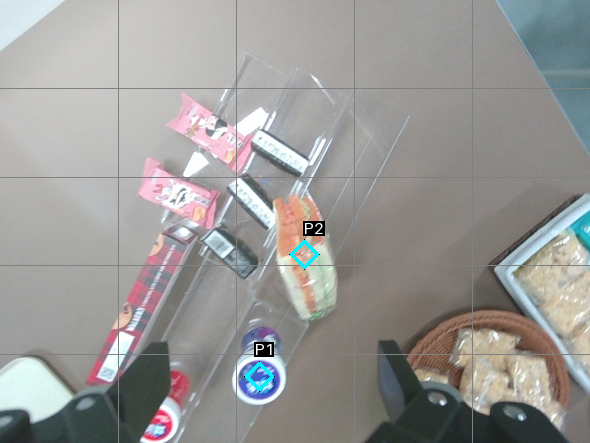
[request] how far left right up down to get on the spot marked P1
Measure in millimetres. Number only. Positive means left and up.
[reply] [32, -134]
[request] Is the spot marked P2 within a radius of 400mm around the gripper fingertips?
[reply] yes
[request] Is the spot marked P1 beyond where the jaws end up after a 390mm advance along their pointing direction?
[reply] no
